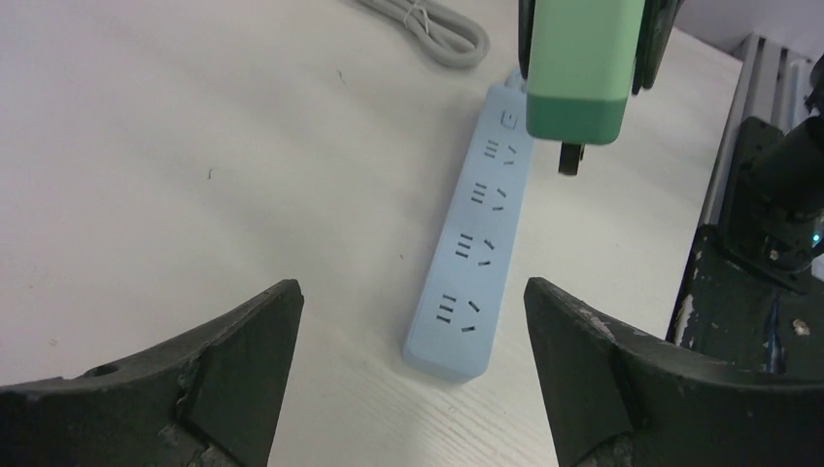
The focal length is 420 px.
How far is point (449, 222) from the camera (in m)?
0.254
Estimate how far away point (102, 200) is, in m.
0.249
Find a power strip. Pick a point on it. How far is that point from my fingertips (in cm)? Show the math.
Where the fingertips would meet: at (413, 287), depth ≈ 14.9 cm
Power strip: at (447, 349), depth ≈ 21.4 cm
Forward = object depth − fingertip depth = 21.4 − 14.9 = 6.5 cm
Right of the fingertips ≈ 1.7 cm
Down from the fingertips ≈ 4.0 cm
Total distance = √(forward² + right² + down²) = √(6.5² + 1.7² + 4.0²) = 7.8 cm
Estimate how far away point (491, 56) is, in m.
0.400
